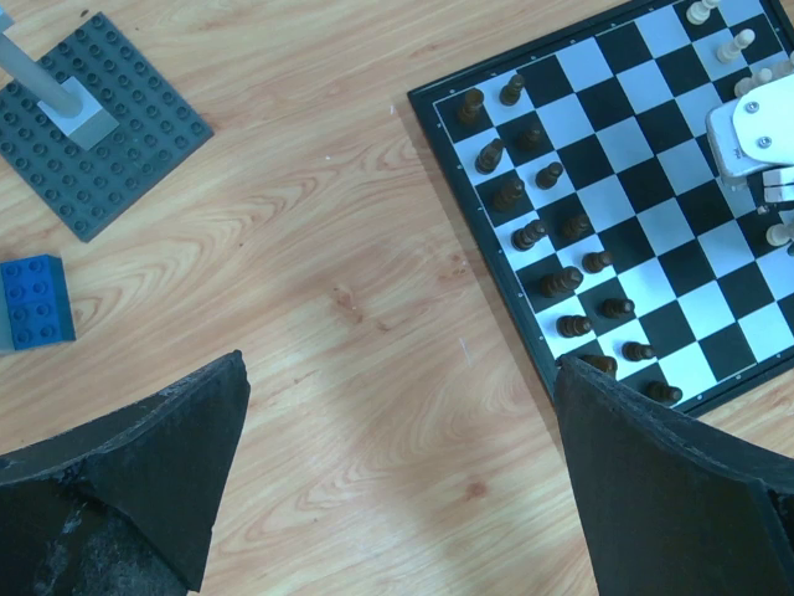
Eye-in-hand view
Measure the sideways offset of the dark grey studded baseplate located at x=91, y=183 from the jaws. In m, please. Number only. Use signs: + is right.
-0.234

How far do I need to slide sideways to line up with the chessboard located at x=744, y=307 in m? Number only. Count right as positive.
0.263

What is the distance that the fingertips are from the blue block located at x=32, y=276 in m? Number only.
0.352

Give the along-axis distance from the fingertip plane to the chessboard located at x=744, y=307. In m, please. Number only.
0.177

Suppose you drive the end effector forward by 0.6 meters. Would you still come up short of the dark grey studded baseplate located at x=91, y=183?
no

